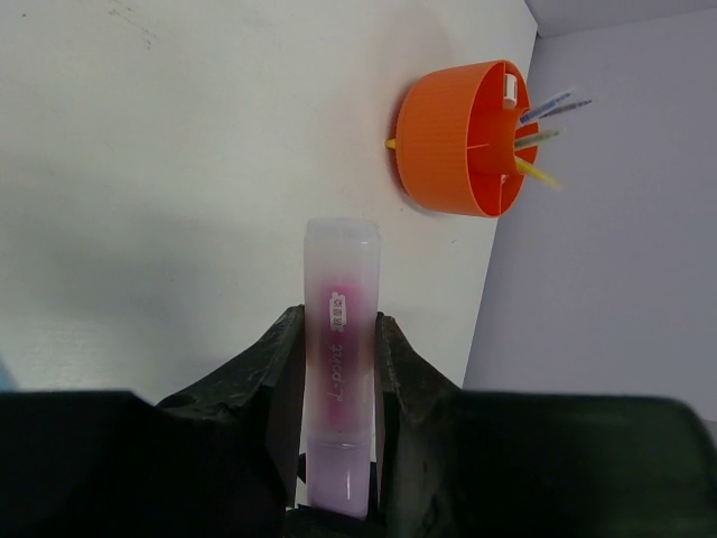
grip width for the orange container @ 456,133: 11.0 centimeters.
